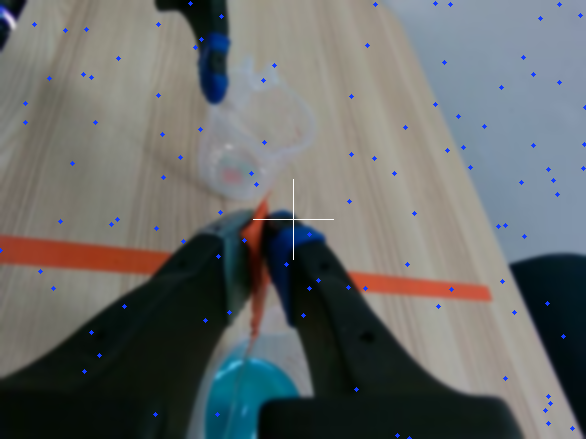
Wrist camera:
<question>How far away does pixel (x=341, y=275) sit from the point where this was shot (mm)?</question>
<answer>88 mm</answer>
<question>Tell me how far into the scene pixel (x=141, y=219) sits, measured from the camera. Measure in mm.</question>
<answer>288 mm</answer>
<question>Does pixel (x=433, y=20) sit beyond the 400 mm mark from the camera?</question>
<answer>Yes</answer>
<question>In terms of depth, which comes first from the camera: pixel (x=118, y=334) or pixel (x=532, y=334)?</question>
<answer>Pixel (x=118, y=334)</answer>
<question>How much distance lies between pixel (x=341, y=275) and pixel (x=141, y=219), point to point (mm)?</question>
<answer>243 mm</answer>
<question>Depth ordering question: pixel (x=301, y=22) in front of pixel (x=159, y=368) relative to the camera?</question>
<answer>No</answer>
